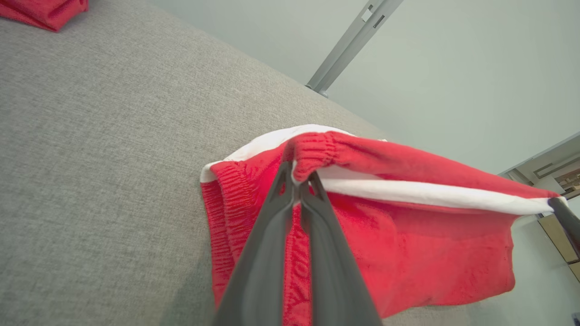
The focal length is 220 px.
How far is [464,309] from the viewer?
0.249 m

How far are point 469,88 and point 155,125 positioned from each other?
33.96 inches

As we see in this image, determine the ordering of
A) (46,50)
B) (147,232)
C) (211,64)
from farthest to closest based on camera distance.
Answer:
(211,64) > (46,50) > (147,232)

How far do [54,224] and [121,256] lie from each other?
0.121 ft

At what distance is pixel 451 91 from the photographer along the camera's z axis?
68.6cm

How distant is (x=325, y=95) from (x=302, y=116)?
413mm

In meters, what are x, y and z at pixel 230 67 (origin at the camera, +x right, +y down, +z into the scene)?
(-0.071, -0.107, 0.267)

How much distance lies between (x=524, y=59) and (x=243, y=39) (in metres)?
0.802

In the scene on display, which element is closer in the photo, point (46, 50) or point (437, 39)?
point (46, 50)

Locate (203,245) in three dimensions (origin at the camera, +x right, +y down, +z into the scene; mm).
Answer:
(-56, 58, 142)

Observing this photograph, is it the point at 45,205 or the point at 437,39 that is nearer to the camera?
the point at 45,205

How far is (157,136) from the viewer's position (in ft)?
0.538

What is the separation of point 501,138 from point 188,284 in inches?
45.85

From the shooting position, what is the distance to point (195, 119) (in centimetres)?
19.2

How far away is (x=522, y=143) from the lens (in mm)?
874

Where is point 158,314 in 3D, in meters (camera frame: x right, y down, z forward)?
(-0.070, 0.084, 0.113)

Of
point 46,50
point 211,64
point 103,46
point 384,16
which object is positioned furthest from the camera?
point 384,16

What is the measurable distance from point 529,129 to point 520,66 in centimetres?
35.3

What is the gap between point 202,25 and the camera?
0.513 m

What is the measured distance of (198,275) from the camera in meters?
0.132

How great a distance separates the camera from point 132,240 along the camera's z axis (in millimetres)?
123

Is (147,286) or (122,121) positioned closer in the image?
(147,286)

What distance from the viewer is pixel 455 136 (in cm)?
83.3
